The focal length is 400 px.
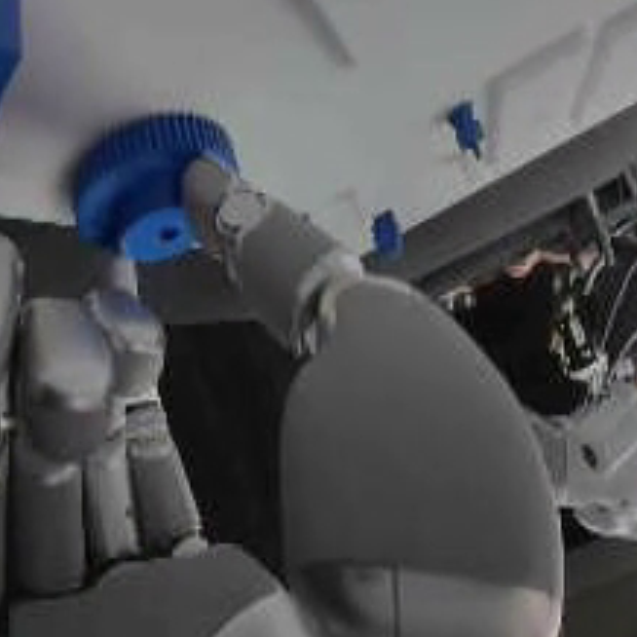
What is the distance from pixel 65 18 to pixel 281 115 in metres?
0.08

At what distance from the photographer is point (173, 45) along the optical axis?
0.284 ft

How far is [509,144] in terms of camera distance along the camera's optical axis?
0.23 metres

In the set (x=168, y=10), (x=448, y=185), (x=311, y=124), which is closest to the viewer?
(x=168, y=10)

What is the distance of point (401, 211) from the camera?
304 mm

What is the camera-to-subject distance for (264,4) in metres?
0.09

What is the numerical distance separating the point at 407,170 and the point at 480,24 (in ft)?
0.35

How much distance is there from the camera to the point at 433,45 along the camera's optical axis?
129 millimetres

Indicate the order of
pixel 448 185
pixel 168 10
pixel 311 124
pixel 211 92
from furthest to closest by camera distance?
pixel 448 185
pixel 311 124
pixel 211 92
pixel 168 10

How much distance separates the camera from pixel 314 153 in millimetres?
171

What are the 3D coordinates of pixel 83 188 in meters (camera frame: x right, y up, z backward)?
(-0.071, 0.034, -0.105)

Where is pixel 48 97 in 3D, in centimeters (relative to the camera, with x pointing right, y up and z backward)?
(-6.6, 4.7, -7.9)

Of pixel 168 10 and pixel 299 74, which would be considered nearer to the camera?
pixel 168 10

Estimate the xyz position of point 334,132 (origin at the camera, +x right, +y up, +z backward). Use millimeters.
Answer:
(9, 62, -161)

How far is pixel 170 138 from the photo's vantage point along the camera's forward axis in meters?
0.11

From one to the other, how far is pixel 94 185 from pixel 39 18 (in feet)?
0.16

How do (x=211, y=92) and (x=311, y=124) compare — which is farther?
(x=311, y=124)

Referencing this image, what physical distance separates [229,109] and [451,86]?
0.10 meters

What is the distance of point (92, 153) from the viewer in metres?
0.10

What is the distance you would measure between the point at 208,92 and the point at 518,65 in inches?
5.58

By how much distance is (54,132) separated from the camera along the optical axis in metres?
0.09

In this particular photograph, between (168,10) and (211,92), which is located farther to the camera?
(211,92)

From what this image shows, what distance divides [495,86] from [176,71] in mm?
145
